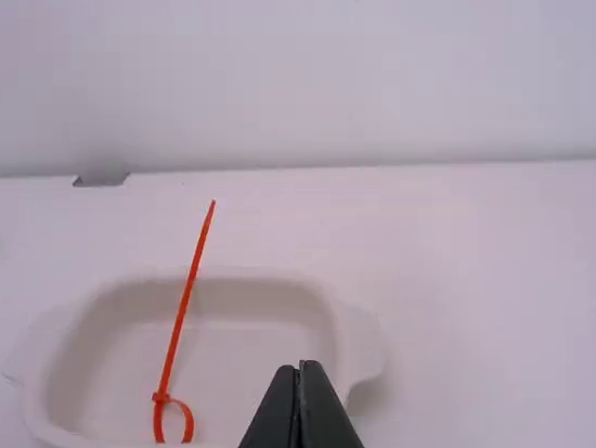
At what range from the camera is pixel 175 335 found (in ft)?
1.066

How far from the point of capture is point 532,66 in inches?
20.44

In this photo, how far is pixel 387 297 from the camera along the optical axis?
36.2cm

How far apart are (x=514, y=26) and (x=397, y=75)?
0.464 feet

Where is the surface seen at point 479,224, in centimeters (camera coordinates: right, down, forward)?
(19.3, 0.0, 45.2)

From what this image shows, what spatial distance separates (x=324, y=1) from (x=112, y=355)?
1.374 ft

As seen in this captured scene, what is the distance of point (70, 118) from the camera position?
1.777 feet

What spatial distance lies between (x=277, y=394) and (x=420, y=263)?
34.5 cm

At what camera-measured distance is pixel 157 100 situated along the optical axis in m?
0.532

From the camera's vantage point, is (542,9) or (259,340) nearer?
(259,340)

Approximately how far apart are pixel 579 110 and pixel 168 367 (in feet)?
1.896

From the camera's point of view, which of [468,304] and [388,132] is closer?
[468,304]

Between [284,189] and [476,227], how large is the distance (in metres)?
0.221

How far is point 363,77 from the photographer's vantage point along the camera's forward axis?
1.717 ft

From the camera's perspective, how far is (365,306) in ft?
1.159

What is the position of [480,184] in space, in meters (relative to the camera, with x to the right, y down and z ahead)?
(0.224, -0.048, 0.521)

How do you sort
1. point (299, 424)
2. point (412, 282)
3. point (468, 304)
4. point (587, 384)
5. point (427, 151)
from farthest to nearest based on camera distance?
point (427, 151) → point (412, 282) → point (468, 304) → point (587, 384) → point (299, 424)

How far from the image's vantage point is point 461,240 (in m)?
0.428

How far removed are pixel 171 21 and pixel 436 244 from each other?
0.382 m

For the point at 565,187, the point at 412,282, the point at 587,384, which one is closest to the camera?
the point at 587,384

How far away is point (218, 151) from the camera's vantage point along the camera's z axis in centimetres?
57.1

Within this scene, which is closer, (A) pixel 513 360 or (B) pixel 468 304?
(A) pixel 513 360

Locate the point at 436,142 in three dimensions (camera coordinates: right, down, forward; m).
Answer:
(0.185, -0.109, 0.571)
